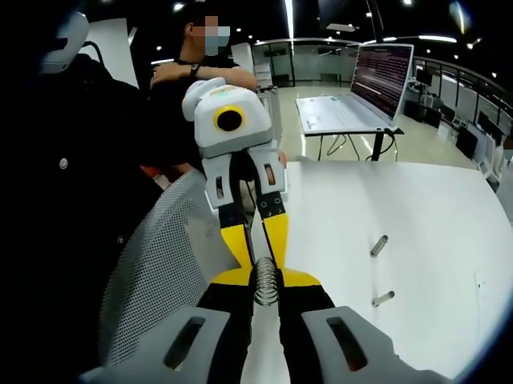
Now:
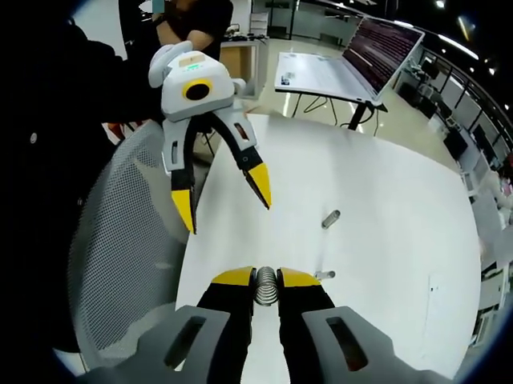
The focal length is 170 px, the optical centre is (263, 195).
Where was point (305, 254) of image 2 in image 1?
[360, 284]
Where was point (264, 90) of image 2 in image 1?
[282, 140]
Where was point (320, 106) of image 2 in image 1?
[339, 147]
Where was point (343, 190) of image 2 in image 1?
[382, 217]
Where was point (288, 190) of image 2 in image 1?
[334, 227]
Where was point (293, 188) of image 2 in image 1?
[338, 224]
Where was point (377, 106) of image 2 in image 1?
[394, 131]
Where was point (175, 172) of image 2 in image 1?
moved
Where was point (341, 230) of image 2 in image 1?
[390, 254]
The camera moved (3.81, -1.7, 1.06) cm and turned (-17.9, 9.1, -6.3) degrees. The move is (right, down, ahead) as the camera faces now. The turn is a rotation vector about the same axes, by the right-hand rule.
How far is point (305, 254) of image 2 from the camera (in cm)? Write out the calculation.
Same point in image 1: (360, 284)
Lens distortion: too large to triangulate
Estimated depth ~ 27.7 cm
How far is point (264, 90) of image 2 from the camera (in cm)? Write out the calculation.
Same point in image 1: (282, 140)
Lens distortion: too large to triangulate
Estimated depth ~ 202.4 cm
